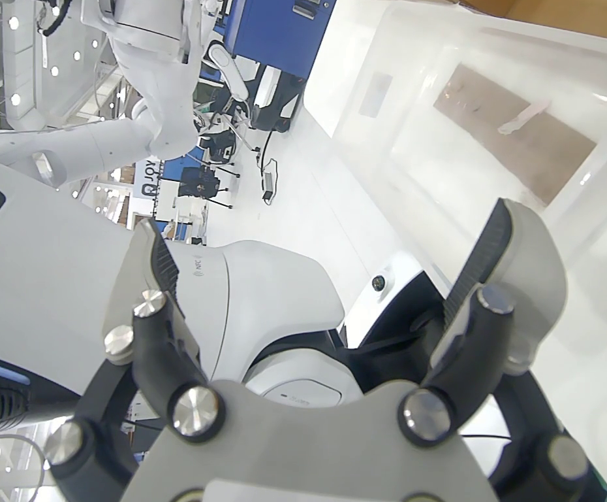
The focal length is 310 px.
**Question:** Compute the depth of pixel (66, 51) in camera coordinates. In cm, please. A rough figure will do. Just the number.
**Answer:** 466

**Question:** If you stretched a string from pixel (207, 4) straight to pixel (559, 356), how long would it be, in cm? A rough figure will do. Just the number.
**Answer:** 220

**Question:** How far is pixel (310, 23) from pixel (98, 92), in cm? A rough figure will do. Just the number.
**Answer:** 594

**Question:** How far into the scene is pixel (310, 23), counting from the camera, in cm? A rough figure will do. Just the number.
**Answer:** 123

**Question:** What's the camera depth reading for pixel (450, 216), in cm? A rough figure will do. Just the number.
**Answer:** 36

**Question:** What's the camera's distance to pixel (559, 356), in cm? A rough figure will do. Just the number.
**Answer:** 26

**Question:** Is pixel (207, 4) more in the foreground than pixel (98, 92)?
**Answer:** Yes.

